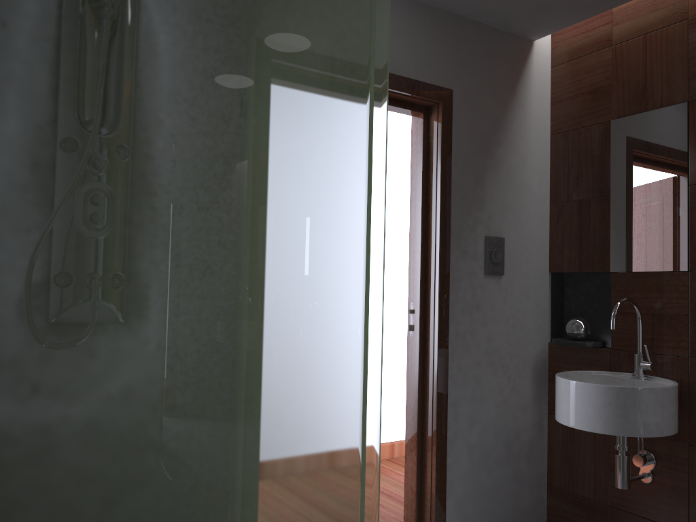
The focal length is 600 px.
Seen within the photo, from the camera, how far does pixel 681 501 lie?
222 cm

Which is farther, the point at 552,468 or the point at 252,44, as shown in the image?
the point at 552,468

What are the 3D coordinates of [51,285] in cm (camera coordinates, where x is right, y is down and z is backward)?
(-48, 4, -97)

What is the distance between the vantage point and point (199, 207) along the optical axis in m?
1.11

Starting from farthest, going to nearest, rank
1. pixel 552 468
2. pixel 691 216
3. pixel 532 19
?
pixel 552 468
pixel 532 19
pixel 691 216

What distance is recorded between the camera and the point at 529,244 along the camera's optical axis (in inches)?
106

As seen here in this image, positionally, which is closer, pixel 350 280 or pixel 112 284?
pixel 112 284

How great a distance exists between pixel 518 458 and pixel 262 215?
6.42 feet

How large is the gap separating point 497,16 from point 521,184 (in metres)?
0.71

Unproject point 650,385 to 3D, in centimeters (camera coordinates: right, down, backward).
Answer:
(113, 46, -225)

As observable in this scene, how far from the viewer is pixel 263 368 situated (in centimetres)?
117

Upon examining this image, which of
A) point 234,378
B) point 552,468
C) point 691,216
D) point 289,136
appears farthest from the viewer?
point 552,468

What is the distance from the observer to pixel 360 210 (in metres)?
1.30

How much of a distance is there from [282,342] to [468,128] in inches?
64.1

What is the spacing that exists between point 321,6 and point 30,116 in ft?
2.03

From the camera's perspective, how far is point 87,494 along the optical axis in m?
0.99

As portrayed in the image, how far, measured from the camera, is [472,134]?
2522mm

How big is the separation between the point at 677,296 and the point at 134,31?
208cm

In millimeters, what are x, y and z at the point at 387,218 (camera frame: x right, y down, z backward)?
(275, -299, -4243)

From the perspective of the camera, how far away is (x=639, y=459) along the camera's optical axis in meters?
2.30

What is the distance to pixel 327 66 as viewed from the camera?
1265 mm

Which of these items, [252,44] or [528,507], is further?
[528,507]

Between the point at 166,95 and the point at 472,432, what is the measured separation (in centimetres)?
192
